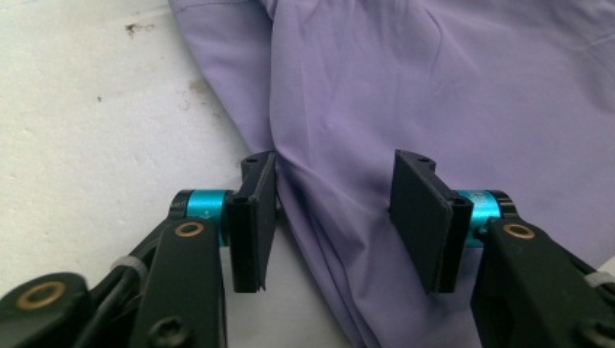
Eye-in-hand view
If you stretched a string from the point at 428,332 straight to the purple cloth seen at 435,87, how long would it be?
approx. 0.088 m
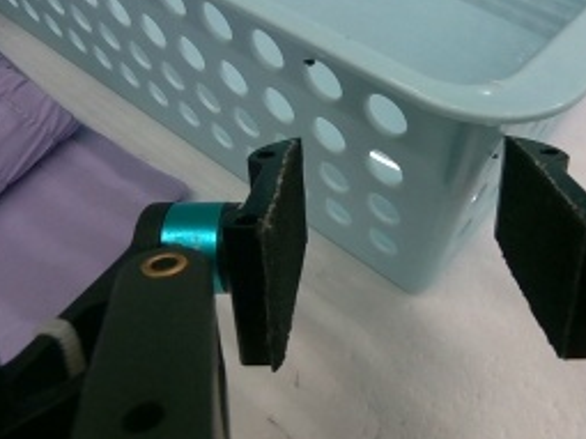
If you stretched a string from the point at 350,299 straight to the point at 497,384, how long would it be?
approx. 0.046 m
